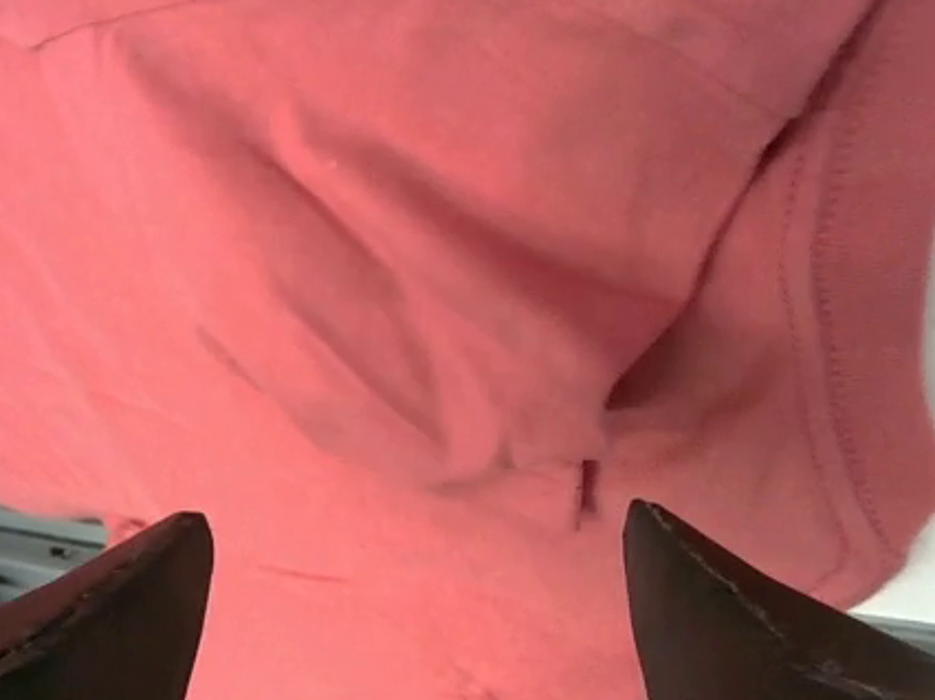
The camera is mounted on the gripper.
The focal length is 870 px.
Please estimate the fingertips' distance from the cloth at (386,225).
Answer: approximately 10.8 centimetres
